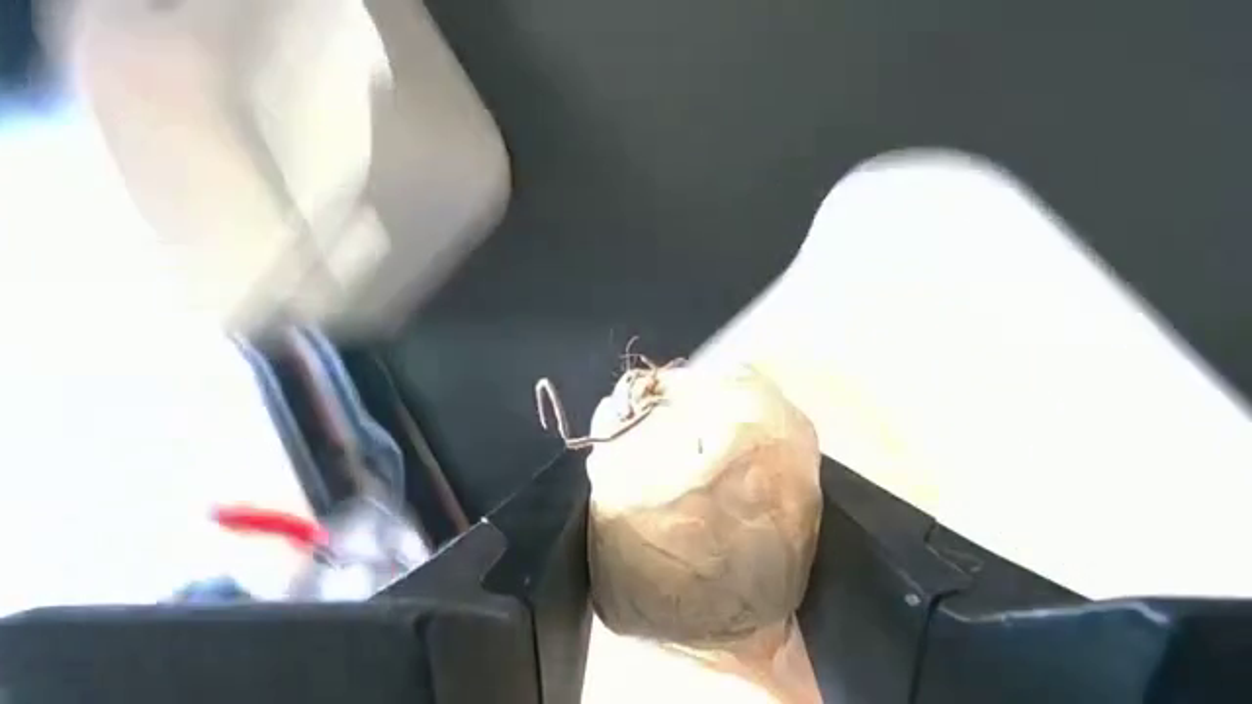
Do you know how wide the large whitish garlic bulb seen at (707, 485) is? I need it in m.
approx. 0.030 meters
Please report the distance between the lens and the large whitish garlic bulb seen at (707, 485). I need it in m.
approx. 0.081 meters
